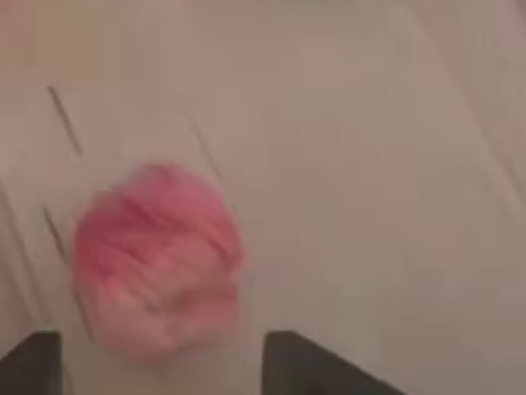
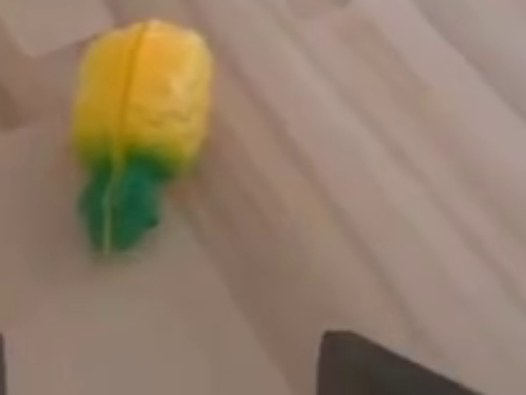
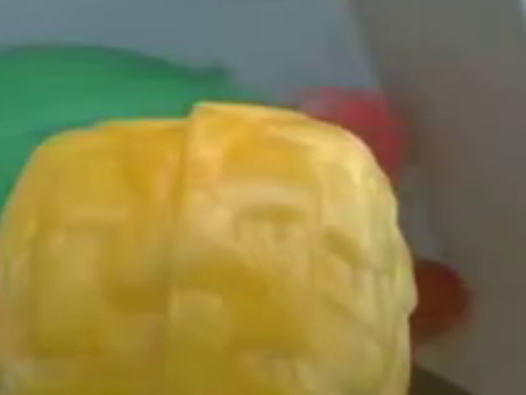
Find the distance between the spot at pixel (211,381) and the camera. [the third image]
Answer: ~75 mm
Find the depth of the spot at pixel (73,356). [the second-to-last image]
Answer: ~254 mm
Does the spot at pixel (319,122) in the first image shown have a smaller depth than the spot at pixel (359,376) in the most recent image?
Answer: Nope
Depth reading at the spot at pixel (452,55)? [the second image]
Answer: ~353 mm
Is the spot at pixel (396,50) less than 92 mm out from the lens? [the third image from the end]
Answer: Nope
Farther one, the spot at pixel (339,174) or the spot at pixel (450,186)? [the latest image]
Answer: The spot at pixel (450,186)
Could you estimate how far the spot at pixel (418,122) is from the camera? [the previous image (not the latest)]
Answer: ~332 mm
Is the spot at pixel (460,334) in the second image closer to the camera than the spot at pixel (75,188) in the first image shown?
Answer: Nope
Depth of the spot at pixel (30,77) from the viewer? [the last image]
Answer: ~134 mm
